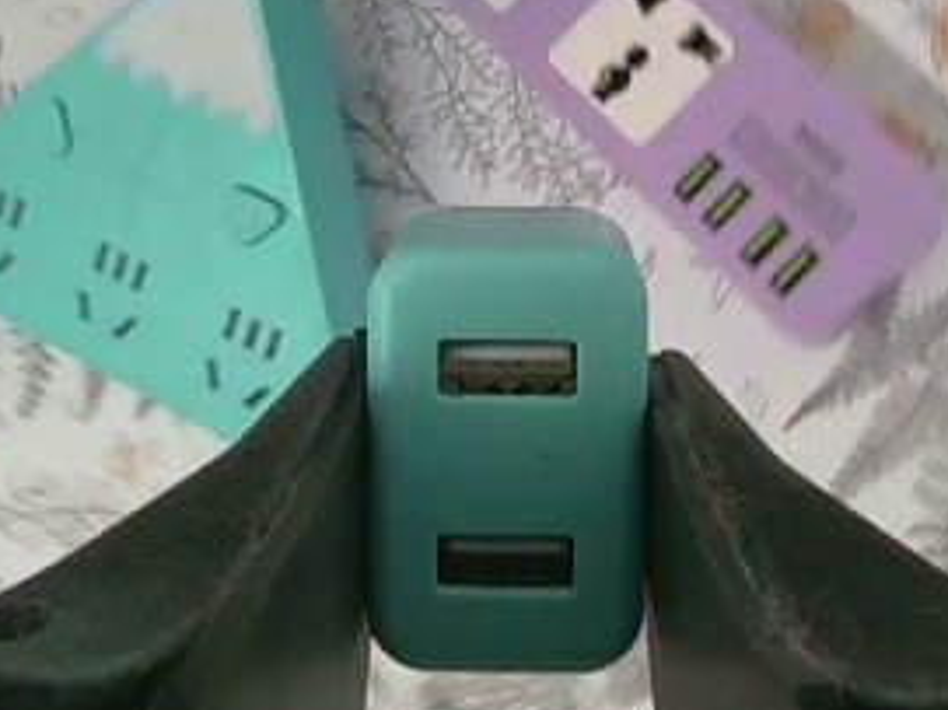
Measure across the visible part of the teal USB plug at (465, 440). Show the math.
Actual size ≈ 2.2 cm
Edge pixels: (369, 440), (641, 440)
Apparent size = 641 - 369 = 272 px
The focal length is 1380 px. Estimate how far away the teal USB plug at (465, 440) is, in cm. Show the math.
Depth = focal length · actual size / apparent size = 1380 · 2.2 / 272 = 11.2 cm
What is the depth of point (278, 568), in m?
0.086
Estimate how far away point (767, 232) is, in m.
0.315
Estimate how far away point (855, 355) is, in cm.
33.7
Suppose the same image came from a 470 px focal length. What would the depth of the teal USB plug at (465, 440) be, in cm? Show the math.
Depth = focal length · actual size / apparent size = 470 · 2.2 / 272 = 3.8 cm
